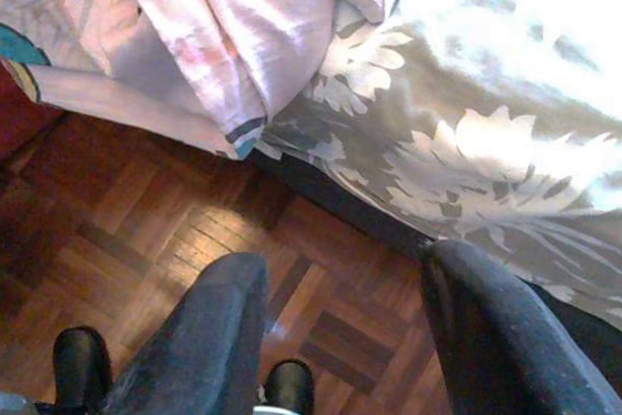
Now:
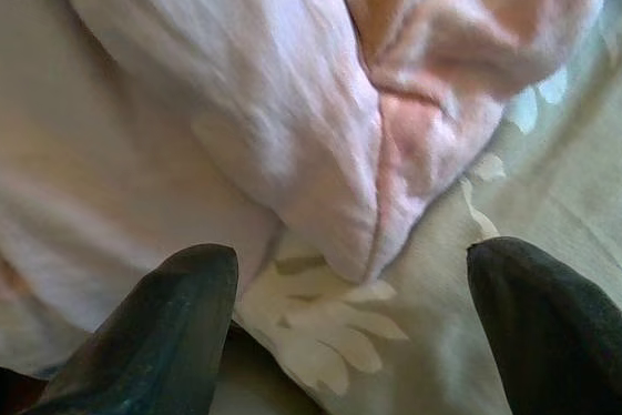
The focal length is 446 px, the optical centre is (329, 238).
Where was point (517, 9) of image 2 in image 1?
out of view
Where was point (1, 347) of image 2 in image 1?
[224, 98]
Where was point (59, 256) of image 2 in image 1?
[248, 29]
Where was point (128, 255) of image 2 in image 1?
[276, 24]
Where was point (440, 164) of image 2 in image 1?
out of view
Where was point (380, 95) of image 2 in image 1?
out of view
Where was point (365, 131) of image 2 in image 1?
out of view
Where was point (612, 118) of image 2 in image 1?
out of view
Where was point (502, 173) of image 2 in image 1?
out of view
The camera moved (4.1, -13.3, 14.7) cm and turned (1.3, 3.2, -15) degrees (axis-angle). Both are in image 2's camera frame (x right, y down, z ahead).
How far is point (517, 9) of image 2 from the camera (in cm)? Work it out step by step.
In image 1: out of view, so can't triangulate
Depth ≈ 9.8 cm
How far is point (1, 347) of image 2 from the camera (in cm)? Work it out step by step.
In image 1: (224, 98)
Lens distortion: small
Without the rotation = (224, 98) rotated by (-1.3, -3.2, 15) degrees = (237, 82)
Disparity in y = 82 − 347 = -265 px
Pixels from centre = 82 − 238 = -156 px
Depth = (focal length × move down − pixels from centre × move ahead) / disparity = (446 × (-13.3) − (-156) × 14.7) / (-265) = (-5931.8 − (-2293.2)) / (-265) = -3638.6 / (-265) = 13.7 cm
